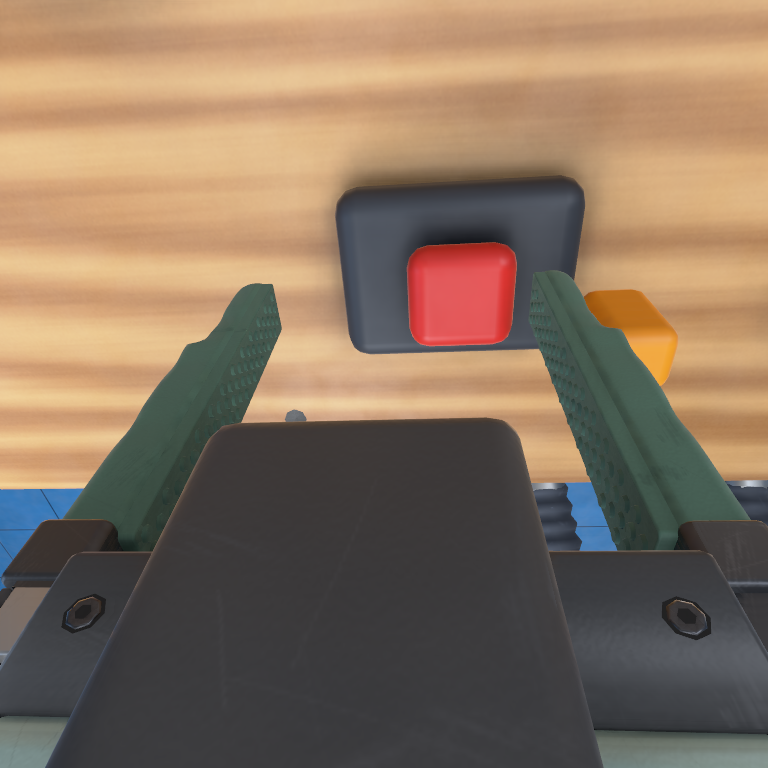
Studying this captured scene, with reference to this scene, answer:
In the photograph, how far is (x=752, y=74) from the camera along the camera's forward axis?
0.744ft

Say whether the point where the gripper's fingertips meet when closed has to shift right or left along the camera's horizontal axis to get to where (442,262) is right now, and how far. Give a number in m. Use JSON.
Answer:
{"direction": "right", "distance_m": 0.020}

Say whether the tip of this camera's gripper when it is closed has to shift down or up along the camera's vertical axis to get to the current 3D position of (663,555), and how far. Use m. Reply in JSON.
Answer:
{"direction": "down", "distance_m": 0.047}

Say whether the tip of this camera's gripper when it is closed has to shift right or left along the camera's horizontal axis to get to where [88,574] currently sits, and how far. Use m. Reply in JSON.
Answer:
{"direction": "left", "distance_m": 0.043}

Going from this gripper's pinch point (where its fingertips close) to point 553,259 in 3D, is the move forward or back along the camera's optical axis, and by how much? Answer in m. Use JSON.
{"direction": "forward", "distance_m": 0.083}

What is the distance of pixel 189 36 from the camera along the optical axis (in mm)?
229

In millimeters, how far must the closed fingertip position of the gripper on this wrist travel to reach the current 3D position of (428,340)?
84

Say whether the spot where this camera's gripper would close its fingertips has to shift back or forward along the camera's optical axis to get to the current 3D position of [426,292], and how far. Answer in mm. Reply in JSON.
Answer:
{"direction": "forward", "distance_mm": 68}

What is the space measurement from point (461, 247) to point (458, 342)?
1.77 inches

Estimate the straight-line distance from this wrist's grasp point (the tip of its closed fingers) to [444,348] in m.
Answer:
0.118

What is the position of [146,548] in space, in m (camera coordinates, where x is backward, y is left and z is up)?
(-0.087, 0.040, -0.028)

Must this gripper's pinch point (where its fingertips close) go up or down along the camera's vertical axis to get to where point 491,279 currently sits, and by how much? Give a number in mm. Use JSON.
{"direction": "up", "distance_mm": 20}

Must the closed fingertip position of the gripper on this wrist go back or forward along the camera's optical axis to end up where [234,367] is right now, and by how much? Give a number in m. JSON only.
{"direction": "back", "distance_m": 0.039}

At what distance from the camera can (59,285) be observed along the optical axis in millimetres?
301

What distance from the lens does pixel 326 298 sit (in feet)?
0.974

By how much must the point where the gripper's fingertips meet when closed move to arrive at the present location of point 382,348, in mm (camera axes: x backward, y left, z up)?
(-116, 7, -7)

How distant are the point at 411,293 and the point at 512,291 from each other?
0.046 meters

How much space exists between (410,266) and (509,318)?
0.174 ft

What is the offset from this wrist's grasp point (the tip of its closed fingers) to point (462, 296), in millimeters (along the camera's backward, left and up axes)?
(-68, -30, 13)

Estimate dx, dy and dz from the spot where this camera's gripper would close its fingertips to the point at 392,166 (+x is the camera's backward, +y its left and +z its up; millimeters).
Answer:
(-89, 2, 81)
